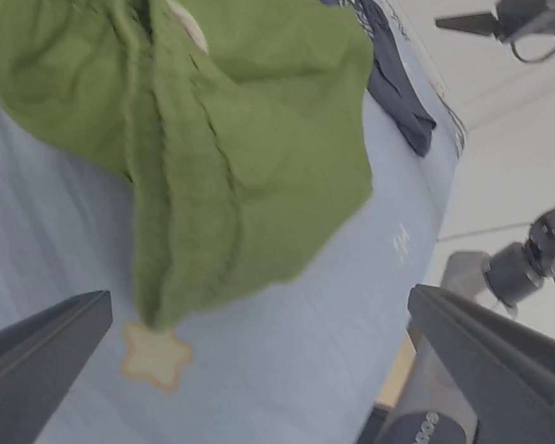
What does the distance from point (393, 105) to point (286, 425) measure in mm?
443

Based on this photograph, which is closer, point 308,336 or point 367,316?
point 308,336

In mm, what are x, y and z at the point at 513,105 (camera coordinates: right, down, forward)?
(659, -281, 751)

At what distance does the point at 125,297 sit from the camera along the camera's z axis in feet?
0.483

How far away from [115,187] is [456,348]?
155 mm

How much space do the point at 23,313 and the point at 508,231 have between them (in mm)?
636

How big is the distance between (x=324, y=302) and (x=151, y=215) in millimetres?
170

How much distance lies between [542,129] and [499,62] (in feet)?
0.699

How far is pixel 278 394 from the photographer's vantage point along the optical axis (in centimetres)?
19.8

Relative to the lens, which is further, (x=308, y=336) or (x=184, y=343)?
(x=308, y=336)

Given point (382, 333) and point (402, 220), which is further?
point (402, 220)

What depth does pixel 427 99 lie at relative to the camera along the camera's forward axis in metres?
0.719

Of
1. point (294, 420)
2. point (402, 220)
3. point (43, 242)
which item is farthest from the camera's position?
point (402, 220)

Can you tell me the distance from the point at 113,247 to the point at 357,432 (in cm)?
22.5

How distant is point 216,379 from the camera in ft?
0.563

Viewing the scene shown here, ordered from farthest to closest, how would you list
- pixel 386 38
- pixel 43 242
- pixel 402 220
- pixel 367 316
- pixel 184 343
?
pixel 386 38
pixel 402 220
pixel 367 316
pixel 184 343
pixel 43 242

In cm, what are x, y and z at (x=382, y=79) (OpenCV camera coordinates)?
(17.7, -22.7, 49.2)

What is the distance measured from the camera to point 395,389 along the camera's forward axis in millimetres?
312

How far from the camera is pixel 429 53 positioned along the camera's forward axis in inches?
31.99

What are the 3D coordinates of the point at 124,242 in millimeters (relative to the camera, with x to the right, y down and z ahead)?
(-74, 12, 152)

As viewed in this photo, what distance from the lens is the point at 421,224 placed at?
1.483 feet

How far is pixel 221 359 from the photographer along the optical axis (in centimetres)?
17.7

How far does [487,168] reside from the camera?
2.317ft
